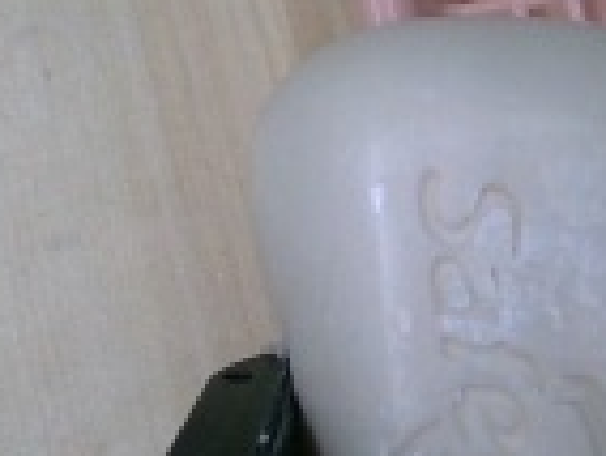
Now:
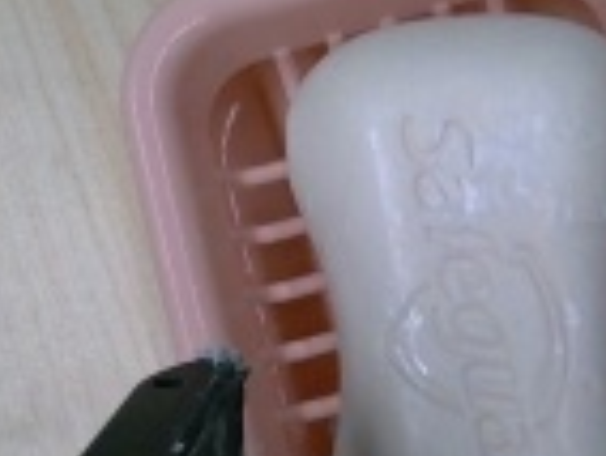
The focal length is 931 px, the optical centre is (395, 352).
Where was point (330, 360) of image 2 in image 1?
hidden
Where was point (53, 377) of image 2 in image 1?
[205, 155]
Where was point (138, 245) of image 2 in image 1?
[302, 29]
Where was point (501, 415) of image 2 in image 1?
moved
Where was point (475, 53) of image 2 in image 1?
moved
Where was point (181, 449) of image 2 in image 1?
on the gripper
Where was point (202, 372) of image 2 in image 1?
on the gripper
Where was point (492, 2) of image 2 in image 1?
out of view
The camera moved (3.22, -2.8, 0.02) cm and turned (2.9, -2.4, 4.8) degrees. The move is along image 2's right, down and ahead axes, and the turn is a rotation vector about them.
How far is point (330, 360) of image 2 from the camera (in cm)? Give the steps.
In image 1: hidden, so can't triangulate
Estimated depth: about 13.8 cm
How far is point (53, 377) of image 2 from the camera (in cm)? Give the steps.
In image 1: (205, 155)
Lens distortion: small
With the camera's turn undone = (205, 155) rotated by (-2.9, 2.4, -4.8) degrees = (233, 220)
Shift in x = 233 - 53 = 180 px
Pixels from centre = 233 - 395 = -162 px
Depth = (focal length * move right - pixels from centre * move ahead) / shift = (931 * 3.22 - (-162) * 0.02) / 180 = (2997.82 - (-3.24)) / 180 = 3001.06 / 180 = 16.7 cm
